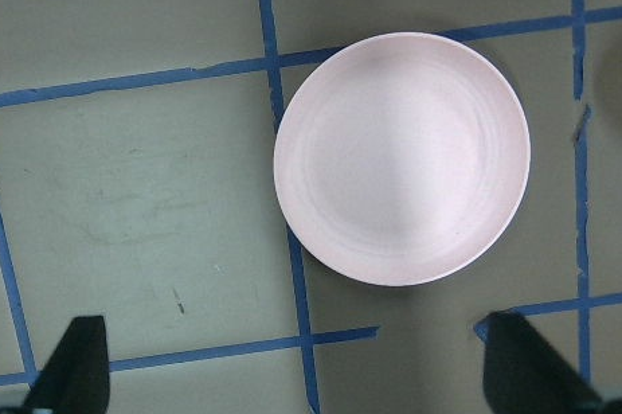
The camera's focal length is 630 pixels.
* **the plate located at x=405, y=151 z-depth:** 50.6 centimetres
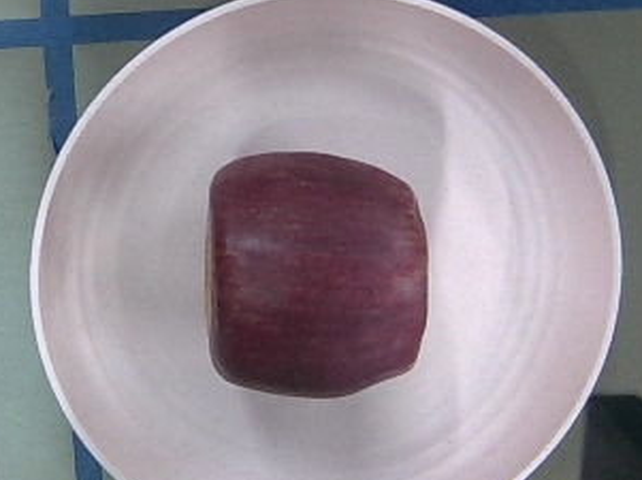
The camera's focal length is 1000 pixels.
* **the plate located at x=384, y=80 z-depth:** 34.3 centimetres
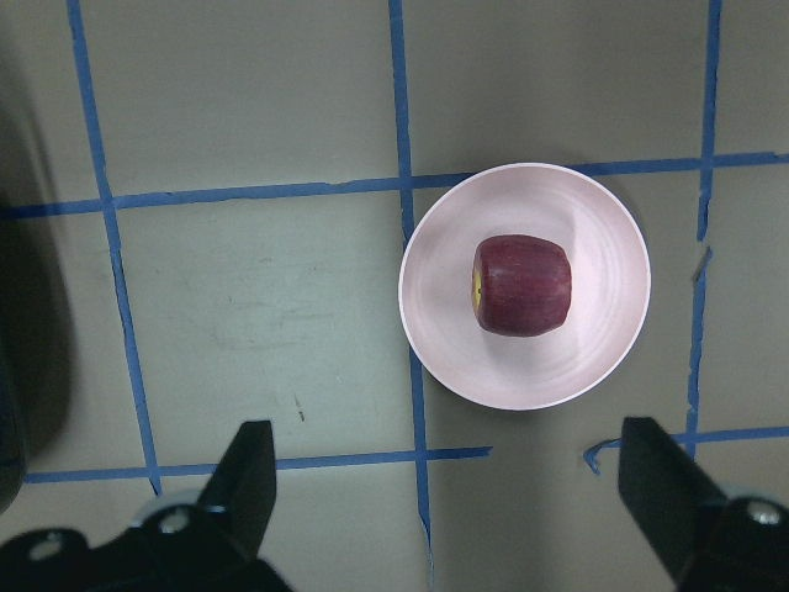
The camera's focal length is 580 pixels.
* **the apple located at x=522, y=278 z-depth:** 39.7 centimetres
